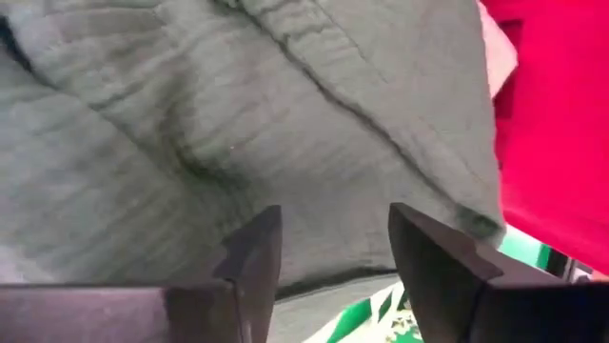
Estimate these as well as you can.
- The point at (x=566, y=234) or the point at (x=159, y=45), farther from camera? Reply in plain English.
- When the point at (x=566, y=234) and the point at (x=159, y=45) are compared by camera distance, the farther is the point at (x=566, y=234).
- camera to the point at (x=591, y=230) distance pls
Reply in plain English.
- From the viewpoint of this photo, the point at (x=591, y=230) is 6.1 inches away.
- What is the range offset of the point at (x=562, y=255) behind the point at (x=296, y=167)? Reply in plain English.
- The difference in camera distance, the point at (x=562, y=255) minus the point at (x=296, y=167), is 8.9 inches.
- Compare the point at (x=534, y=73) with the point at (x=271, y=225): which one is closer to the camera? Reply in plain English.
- In this photo, of the point at (x=534, y=73) and the point at (x=271, y=225), the one closer to the camera is the point at (x=271, y=225).
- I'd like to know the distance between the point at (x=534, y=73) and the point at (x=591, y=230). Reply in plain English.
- Between the point at (x=534, y=73) and the point at (x=591, y=230), the distance is 3.4 inches.
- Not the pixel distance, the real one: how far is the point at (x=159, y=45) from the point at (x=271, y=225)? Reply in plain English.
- Taking depth into account, the point at (x=159, y=45) and the point at (x=271, y=225) are 3.1 inches apart.
